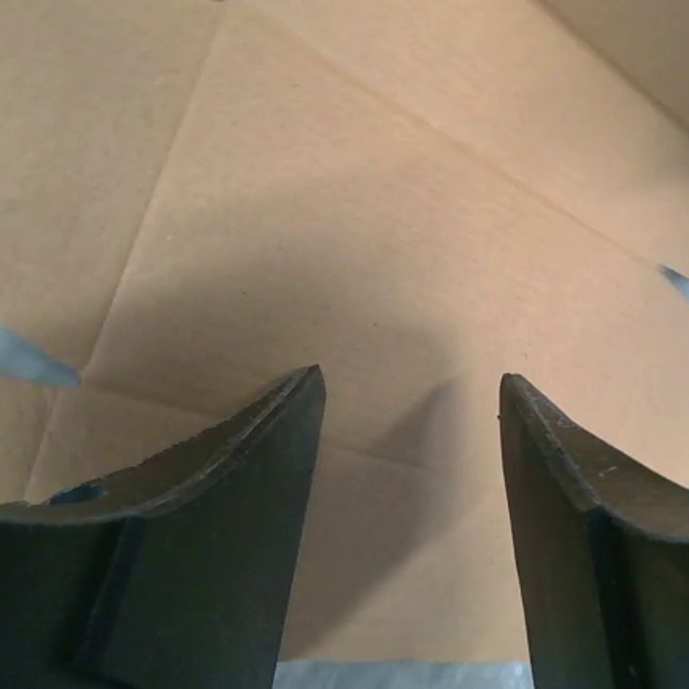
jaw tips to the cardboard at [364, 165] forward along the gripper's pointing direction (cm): 6
